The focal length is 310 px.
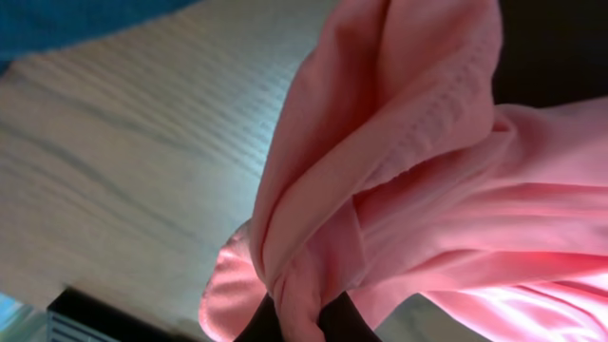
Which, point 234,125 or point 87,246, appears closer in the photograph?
point 234,125

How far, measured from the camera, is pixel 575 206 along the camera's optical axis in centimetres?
13.0

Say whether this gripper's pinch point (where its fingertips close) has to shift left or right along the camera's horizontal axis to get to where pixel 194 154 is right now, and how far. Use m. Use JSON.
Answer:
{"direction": "left", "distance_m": 0.065}

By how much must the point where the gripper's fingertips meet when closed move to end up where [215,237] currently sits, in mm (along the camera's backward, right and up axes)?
(-115, -61, -11)

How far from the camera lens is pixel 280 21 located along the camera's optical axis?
0.137 meters

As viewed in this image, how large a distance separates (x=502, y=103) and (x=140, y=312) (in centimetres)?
31.3

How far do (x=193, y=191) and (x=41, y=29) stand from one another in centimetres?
11.0

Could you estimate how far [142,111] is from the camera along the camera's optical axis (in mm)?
173

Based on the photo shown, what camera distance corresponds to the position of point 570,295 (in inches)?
5.95

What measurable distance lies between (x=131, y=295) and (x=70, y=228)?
0.075 meters

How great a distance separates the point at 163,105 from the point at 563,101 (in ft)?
0.634

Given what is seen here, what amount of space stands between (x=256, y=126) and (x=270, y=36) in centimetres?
4.6

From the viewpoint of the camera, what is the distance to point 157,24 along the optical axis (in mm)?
148

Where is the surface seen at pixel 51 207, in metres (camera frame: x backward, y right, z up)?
(-0.226, -0.189, -0.027)

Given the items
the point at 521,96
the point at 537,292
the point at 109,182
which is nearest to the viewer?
the point at 521,96

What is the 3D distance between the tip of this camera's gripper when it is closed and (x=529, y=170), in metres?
0.102

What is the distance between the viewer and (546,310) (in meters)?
0.161

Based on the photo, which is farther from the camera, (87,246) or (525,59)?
(87,246)

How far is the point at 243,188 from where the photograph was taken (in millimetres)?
186

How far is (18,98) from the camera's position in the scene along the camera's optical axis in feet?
0.603

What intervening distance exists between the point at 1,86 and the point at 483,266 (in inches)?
11.34

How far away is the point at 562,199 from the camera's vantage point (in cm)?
12.9

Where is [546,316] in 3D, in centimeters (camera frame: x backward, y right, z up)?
(-16.3, 12.8, -7.8)

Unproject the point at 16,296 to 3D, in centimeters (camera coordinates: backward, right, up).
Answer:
(-29.8, -28.2, -12.2)

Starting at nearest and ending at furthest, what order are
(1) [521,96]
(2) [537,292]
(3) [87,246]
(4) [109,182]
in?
(1) [521,96]
(2) [537,292]
(4) [109,182]
(3) [87,246]

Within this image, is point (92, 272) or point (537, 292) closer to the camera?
point (537, 292)

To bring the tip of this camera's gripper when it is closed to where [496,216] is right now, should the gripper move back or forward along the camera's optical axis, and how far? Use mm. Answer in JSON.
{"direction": "forward", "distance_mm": 42}
